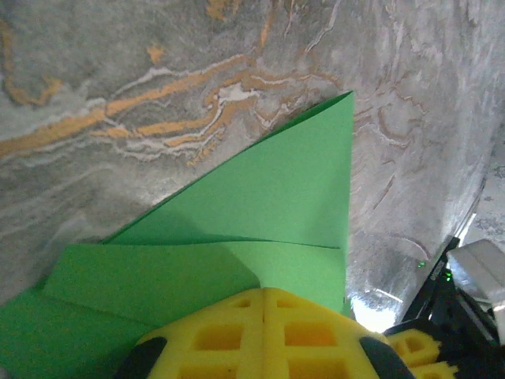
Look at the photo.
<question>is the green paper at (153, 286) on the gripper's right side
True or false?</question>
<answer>False</answer>
